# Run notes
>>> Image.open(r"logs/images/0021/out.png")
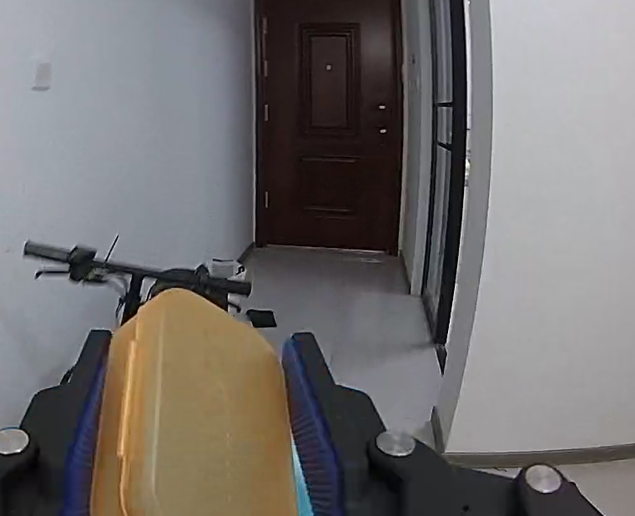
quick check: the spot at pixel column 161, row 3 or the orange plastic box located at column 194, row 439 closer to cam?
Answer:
the orange plastic box located at column 194, row 439
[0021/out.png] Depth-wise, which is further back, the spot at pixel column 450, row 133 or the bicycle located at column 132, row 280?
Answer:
the spot at pixel column 450, row 133
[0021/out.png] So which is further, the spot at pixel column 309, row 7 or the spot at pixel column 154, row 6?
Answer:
the spot at pixel column 309, row 7
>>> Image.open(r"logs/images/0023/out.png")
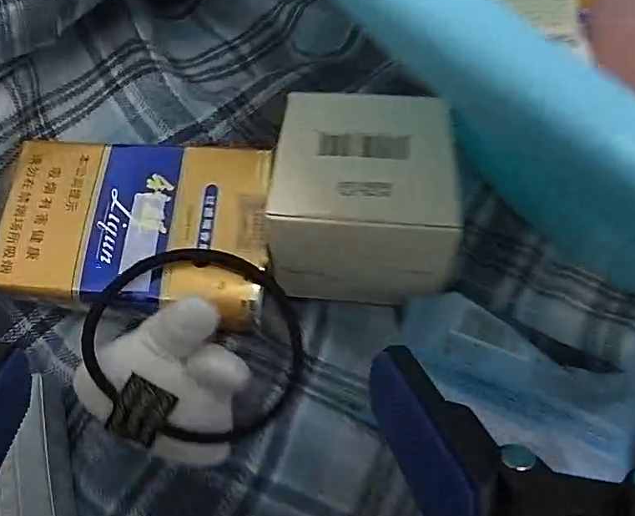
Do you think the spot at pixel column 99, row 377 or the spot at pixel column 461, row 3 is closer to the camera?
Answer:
the spot at pixel column 461, row 3
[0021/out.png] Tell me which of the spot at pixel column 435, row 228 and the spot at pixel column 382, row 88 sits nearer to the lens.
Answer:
the spot at pixel column 435, row 228
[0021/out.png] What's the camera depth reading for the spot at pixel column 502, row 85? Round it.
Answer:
4 feet
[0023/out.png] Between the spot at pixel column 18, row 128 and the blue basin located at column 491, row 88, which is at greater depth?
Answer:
the spot at pixel column 18, row 128
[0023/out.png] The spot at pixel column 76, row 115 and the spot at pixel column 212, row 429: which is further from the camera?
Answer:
the spot at pixel column 76, row 115
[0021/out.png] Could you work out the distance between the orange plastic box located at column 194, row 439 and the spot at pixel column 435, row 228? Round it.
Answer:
10 feet
